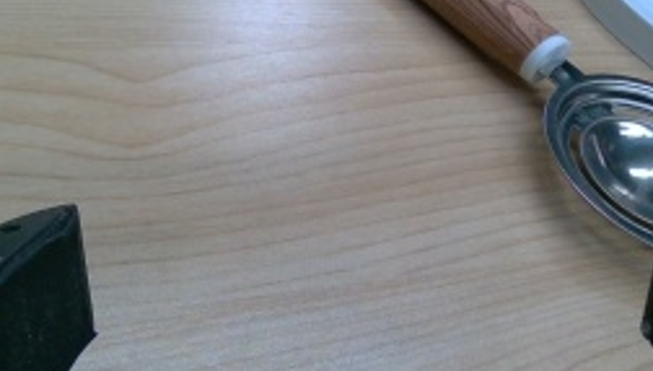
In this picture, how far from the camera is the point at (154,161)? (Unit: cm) Close to 14.5 centimeters.
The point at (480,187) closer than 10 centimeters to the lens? No.
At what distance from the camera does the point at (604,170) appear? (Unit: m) Its depth is about 0.165 meters.
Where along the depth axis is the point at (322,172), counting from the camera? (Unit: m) Estimated at 0.155 meters.
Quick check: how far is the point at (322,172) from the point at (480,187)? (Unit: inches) It's about 1.8 inches.
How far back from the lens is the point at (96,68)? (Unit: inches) I'd estimate 6.3 inches.
